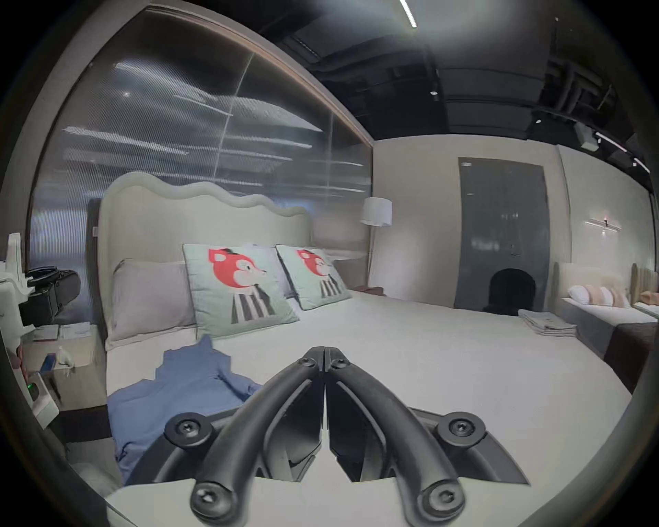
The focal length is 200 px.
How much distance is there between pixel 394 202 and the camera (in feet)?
9.108

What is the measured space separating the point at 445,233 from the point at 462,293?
2.868ft

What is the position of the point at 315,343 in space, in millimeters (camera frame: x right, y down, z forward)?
(-46, 261, 607)

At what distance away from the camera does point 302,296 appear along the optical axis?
0.974 meters

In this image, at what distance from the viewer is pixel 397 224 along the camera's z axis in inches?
108.63

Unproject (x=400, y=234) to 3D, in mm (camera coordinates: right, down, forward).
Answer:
(1045, -450, 2742)

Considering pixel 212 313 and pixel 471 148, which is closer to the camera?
pixel 212 313

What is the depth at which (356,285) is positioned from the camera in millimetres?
2678

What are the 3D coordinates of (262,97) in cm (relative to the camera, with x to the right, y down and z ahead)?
(-53.6, -133.9, 112.4)

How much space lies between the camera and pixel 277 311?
0.715m

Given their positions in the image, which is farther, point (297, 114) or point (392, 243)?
point (392, 243)

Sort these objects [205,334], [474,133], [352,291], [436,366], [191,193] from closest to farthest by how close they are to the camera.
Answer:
[436,366] → [205,334] → [191,193] → [352,291] → [474,133]

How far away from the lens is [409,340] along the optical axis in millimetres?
637

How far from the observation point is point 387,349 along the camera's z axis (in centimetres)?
58.1

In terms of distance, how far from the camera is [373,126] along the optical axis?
2942mm

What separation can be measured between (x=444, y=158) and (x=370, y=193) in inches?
52.00

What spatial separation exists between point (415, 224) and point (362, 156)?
1.299 metres

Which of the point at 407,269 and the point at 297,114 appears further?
the point at 407,269

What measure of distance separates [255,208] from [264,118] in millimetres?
766

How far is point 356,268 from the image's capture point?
8.692ft

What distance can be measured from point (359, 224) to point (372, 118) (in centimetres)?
222.1

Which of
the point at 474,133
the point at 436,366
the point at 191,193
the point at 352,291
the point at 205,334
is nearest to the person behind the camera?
the point at 436,366

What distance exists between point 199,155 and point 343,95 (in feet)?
10.766
